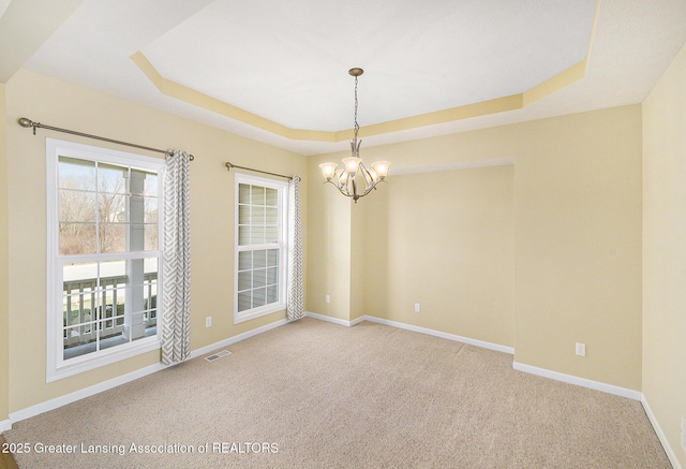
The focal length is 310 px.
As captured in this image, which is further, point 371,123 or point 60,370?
point 371,123

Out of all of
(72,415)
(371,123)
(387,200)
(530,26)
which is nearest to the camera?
(530,26)

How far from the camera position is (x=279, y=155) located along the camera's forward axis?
4.75 metres

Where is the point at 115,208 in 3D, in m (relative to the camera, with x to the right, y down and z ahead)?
(-2.24, -0.25, 3.07)

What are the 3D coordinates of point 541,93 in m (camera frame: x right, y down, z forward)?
(1.84, -1.30, 2.89)

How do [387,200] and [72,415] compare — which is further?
[387,200]

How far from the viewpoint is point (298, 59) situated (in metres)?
2.54

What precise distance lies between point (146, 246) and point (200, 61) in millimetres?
1948

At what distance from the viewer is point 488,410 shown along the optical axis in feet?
8.76

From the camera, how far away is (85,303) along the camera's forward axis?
9.53 feet

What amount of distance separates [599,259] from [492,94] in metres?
1.92

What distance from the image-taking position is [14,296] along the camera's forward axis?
2.41 meters

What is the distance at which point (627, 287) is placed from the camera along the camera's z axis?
2.90 metres

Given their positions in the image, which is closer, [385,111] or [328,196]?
[385,111]

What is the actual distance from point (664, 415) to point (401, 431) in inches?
74.7

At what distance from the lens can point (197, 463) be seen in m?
2.04

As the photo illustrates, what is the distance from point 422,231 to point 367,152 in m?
1.43

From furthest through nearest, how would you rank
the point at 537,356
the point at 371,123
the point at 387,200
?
the point at 387,200 → the point at 371,123 → the point at 537,356

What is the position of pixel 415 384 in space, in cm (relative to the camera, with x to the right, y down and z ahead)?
(72, 149, 310)

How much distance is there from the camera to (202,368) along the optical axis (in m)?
3.38

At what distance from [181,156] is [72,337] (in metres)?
2.00

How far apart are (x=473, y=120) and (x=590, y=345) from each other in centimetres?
257

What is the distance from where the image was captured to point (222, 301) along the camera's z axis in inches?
158
